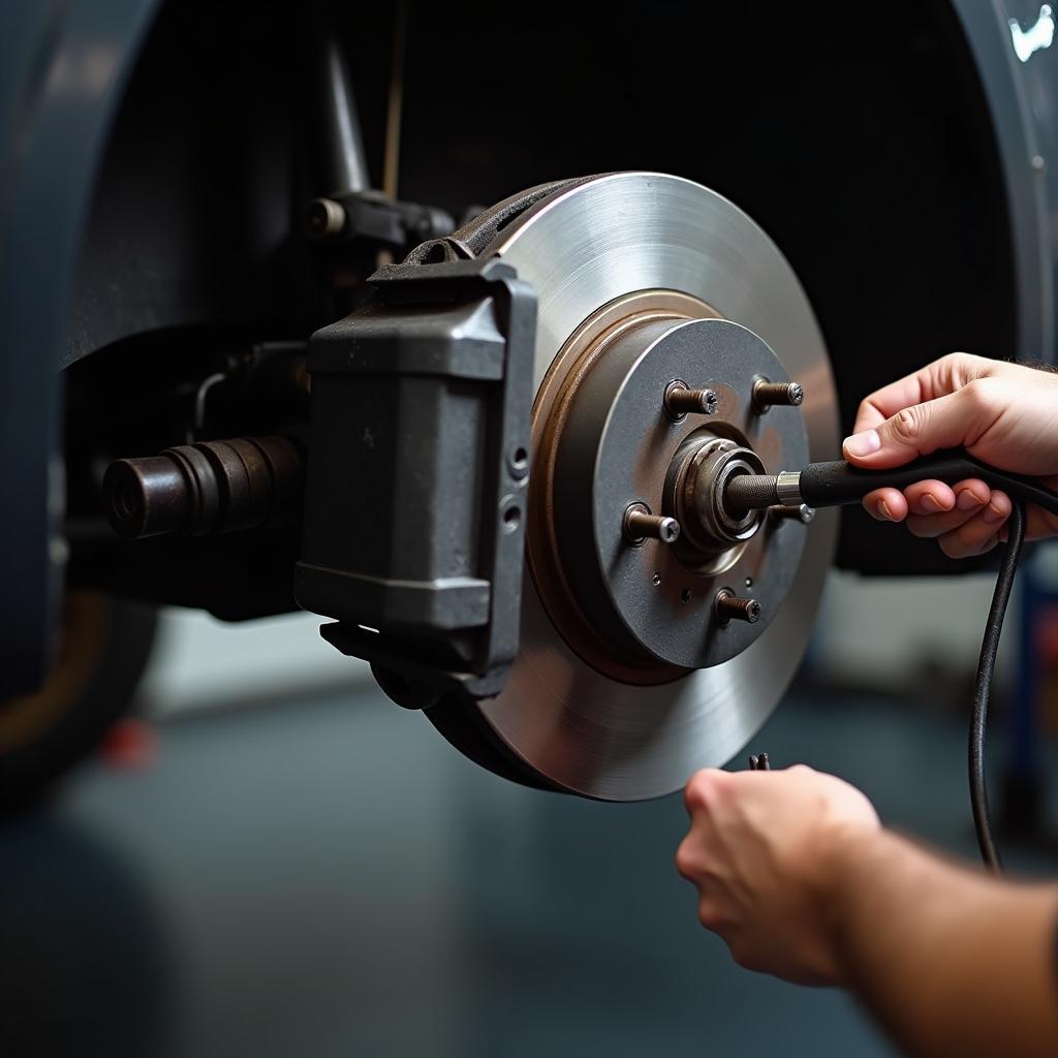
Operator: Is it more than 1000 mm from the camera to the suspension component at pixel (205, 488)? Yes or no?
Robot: no
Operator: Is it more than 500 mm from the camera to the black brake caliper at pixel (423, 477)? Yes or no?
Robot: yes
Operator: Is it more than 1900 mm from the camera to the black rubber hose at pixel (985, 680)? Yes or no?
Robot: no
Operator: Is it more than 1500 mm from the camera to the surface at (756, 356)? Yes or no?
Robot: no
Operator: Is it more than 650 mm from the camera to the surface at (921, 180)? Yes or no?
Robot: yes
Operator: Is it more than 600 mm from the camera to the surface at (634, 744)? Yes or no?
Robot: yes
